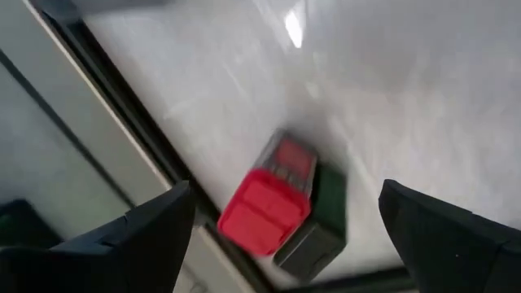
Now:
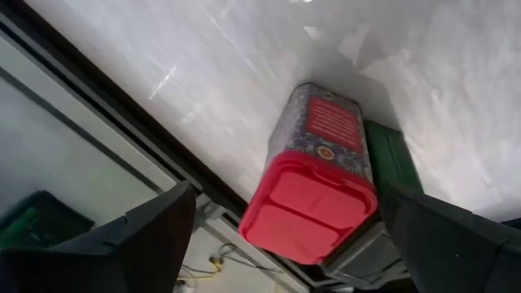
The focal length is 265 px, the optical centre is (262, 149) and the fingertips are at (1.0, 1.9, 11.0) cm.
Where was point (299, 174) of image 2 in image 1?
[262, 183]
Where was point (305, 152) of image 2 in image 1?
[268, 170]
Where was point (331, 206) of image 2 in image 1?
[280, 209]
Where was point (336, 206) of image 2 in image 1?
[283, 209]
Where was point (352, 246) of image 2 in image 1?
[291, 242]
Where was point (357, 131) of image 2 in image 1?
[309, 166]
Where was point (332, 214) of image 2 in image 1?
[280, 215]
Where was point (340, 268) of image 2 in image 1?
[283, 262]
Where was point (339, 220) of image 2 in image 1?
[284, 220]
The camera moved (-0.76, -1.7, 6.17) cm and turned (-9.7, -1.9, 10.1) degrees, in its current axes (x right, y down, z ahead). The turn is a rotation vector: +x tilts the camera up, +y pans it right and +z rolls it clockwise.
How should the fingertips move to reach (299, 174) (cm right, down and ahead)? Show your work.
In image 1: (262, 183)
Lens distortion: small
Without the rotation = (262, 183) rotated by (9.7, 1.9, -10.1) degrees = (273, 137)
Shift in y = 137 − 174 = -37 px
Pixels from centre = 137 − 149 = -12 px
Depth = (focal length × move down − pixels from centre × move ahead) ÷ shift = (265 × (-1.7) − (-12) × 6.17) ÷ (-37) = (-450.5 − (-74.04)) ÷ (-37) = -376.46 ÷ (-37) = 10.2 cm
Right of the camera = (x − centre x) × depth ÷ focal length = (299 − 262) × 10.2 ÷ 265 = 1.4 cm
Down from the camera = (y − centre y) × depth ÷ focal length = (174 − 149) × 10.2 ÷ 265 = 1.0 cm
Offset = (right, down, depth) − fingertips = (1.4, 1.0, 10.2) − (1.0, 1.9, 11.0) = (0.4, -0.9, -0.8) cm
Between the fingers? maybe
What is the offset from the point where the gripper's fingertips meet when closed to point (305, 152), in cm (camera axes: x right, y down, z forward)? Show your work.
In image 1: (268, 170)
Lens distortion: small
Without the rotation = (268, 170) rotated by (9.7, 1.9, -10.1) degrees = (276, 123)
Shift in x = 276 − 305 = -29 px
Pixels from centre = 276 − 262 = 14 px
Depth = (focal length × move right − pixels from centre × move ahead) ÷ shift = (265 × (-0.76) − 14 × 6.17) ÷ (-29) = (-201.4 − 86.38) ÷ (-29) = -287.78 ÷ (-29) = 9.9 cm
Right of the camera = (x − centre x) × depth ÷ focal length = (305 − 262) × 9.9 ÷ 265 = 1.6 cm
Down from the camera = (y − centre y) × depth ÷ focal length = (152 − 149) × 9.9 ÷ 265 = 0.1 cm
Offset = (right, down, depth) − fingertips = (1.6, 0.1, 9.9) − (1.0, 1.9, 11.0) = (0.6, -1.8, -1.1) cm
Between the fingers? no
